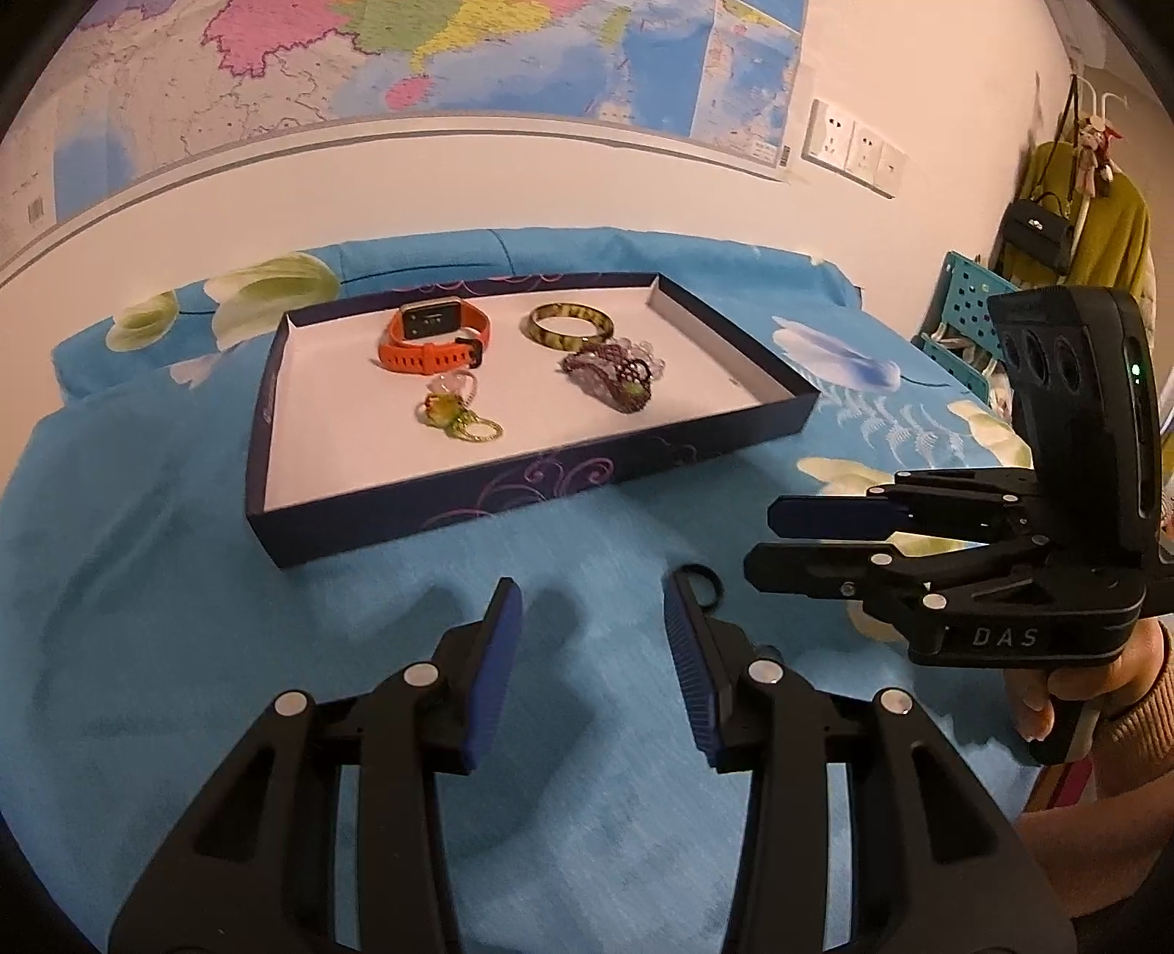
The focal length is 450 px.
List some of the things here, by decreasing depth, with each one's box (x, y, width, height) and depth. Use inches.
1. white wall socket: [872, 142, 36, 56], 18.8 in
2. white wall socket: [845, 123, 39, 62], 16.7 in
3. white wall socket: [803, 100, 53, 71], 15.3 in
4. green patterned bangle: [523, 302, 91, 51], 11.5 in
5. orange smartwatch: [378, 297, 112, 79], 9.3 in
6. shallow rectangular box: [246, 273, 572, 294], 7.5 in

